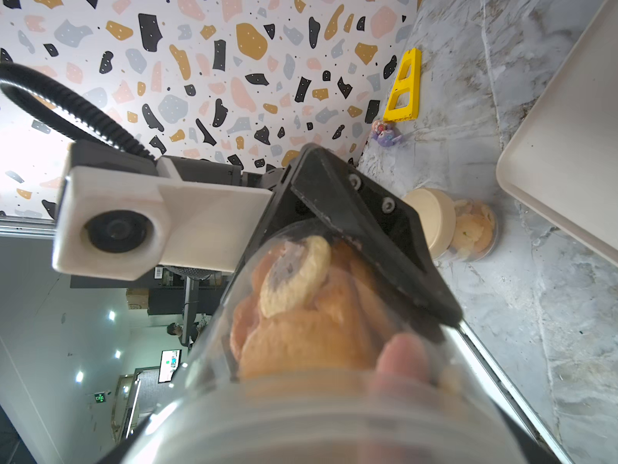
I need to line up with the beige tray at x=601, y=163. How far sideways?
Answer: Right by 26.5 cm
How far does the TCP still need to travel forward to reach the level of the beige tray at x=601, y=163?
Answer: Approximately 19.3 cm
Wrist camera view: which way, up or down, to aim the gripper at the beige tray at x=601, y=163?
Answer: Up
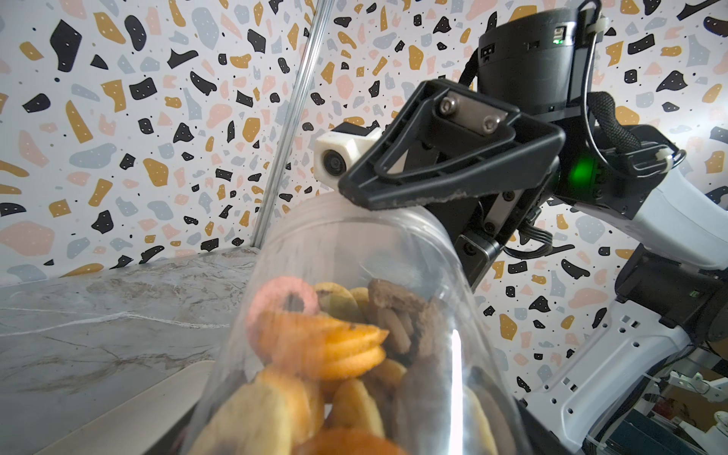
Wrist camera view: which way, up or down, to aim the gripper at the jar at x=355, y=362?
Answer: Up
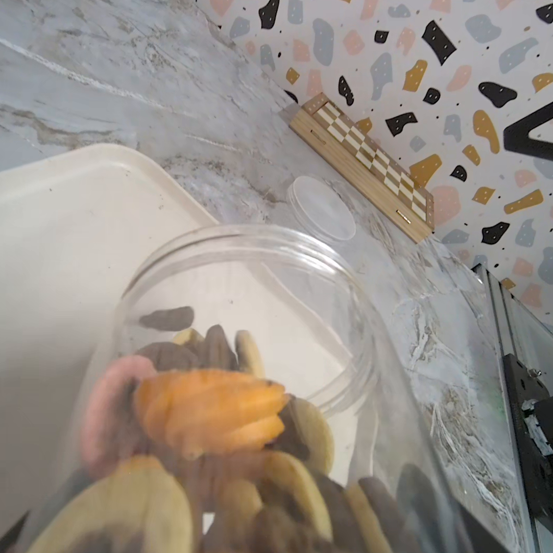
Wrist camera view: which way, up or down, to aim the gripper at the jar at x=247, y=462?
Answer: Up
